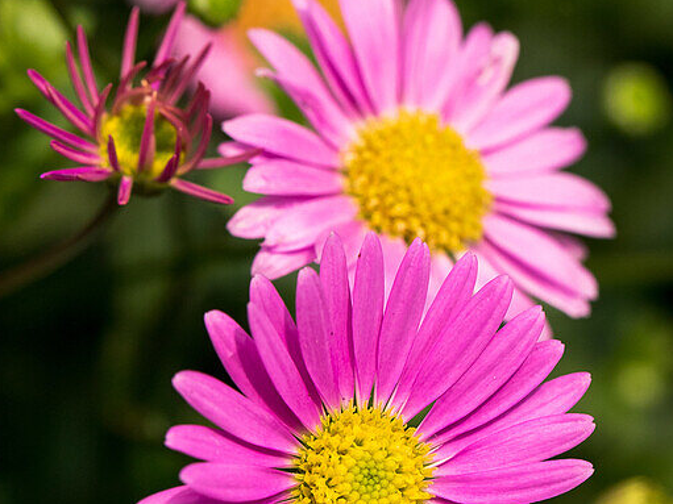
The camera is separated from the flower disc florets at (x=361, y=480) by 13.6 centimeters.
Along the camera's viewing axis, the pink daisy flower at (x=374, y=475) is 13.6 centimeters out.
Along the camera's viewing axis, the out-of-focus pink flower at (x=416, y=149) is 14.5 centimeters out.
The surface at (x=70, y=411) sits 18.4 centimeters from the camera.
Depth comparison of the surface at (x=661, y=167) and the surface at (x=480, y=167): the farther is the surface at (x=661, y=167).
